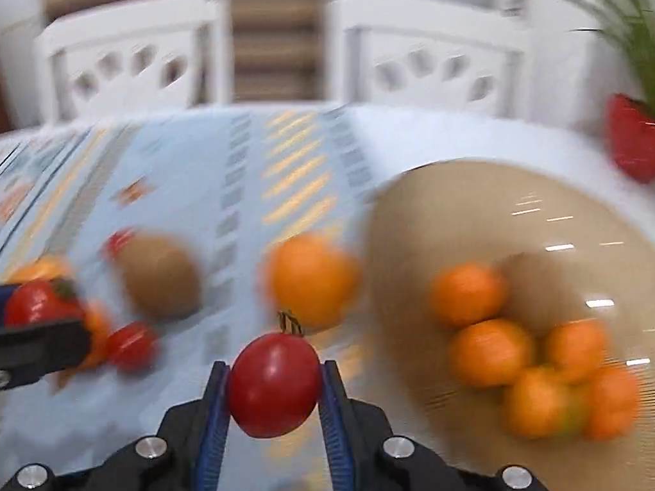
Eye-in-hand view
### What's the minimum gripper opening that fits around the red tomato at (276, 377), in centimetres? Spell it out.
three centimetres

### How far from the wooden bowl at (443, 215) is the red tomato at (276, 377), in centimetres? Spell it out.
twenty-two centimetres

